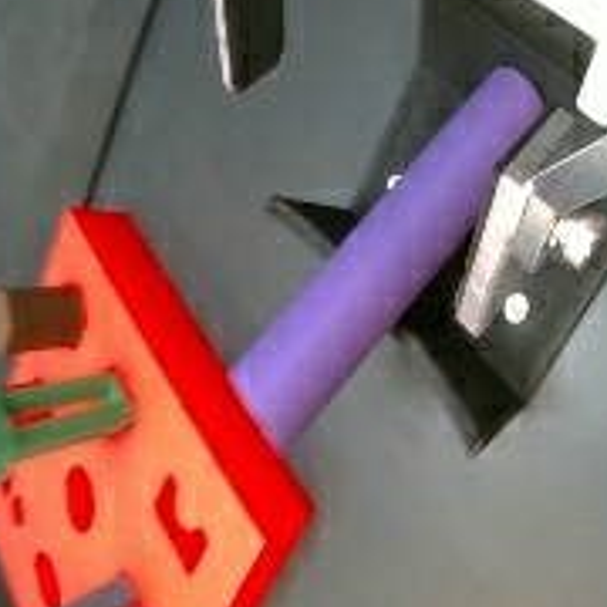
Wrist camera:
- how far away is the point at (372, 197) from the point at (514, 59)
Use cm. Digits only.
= 9.2
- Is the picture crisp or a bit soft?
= The picture is a bit soft, with little fine detail.
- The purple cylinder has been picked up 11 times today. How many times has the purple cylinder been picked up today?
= The purple cylinder has been picked up 11 times today.
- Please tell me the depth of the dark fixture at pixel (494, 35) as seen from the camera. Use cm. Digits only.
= 22.0
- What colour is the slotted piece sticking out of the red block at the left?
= Green
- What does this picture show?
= A purple cylinder lies on a grey surface between a red block with cut-out holes and a black metal part with bolts.
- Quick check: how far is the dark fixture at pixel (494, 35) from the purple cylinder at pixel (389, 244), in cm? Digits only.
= 8.7
